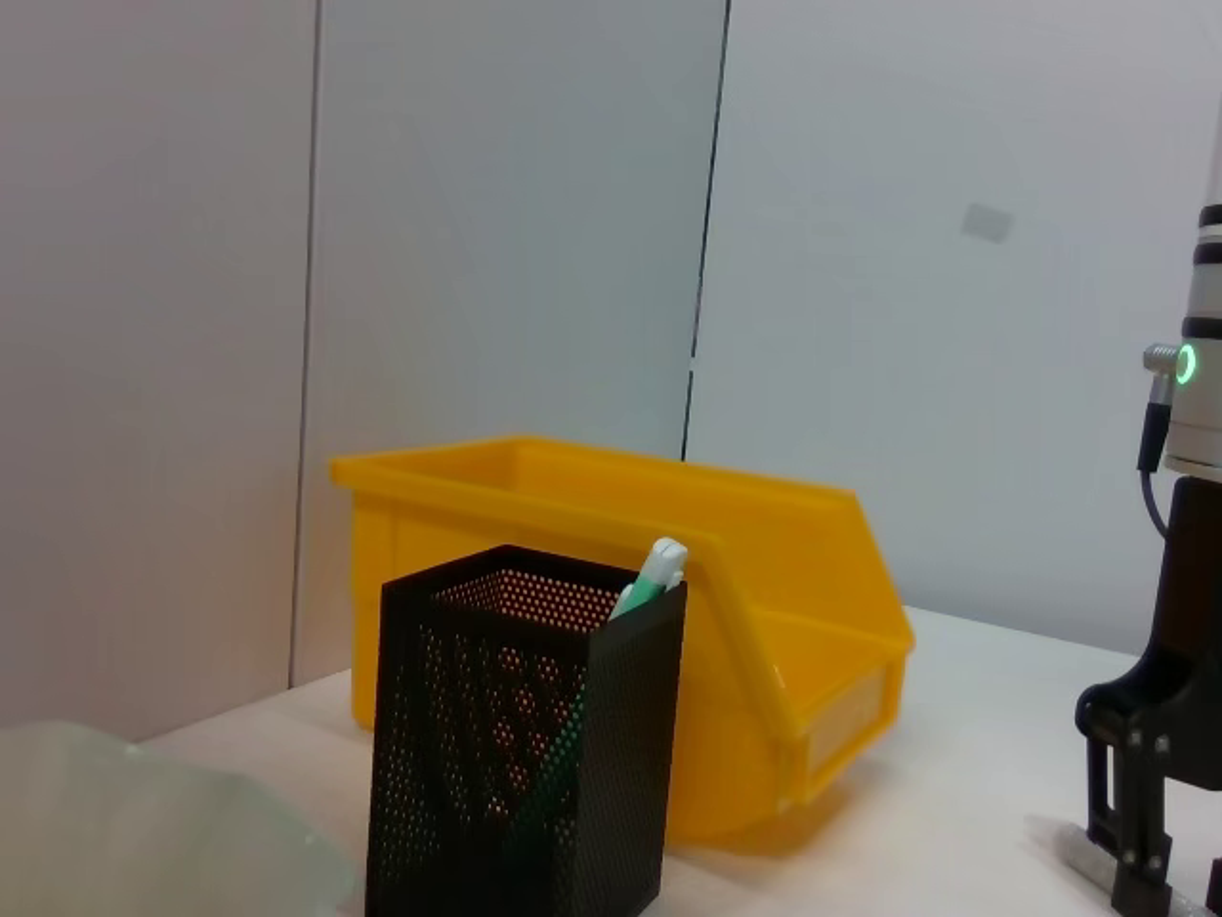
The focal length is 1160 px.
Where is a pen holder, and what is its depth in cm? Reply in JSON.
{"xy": [526, 747], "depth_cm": 33.3}
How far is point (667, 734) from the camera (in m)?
0.38
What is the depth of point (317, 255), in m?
0.53
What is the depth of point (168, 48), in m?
0.45
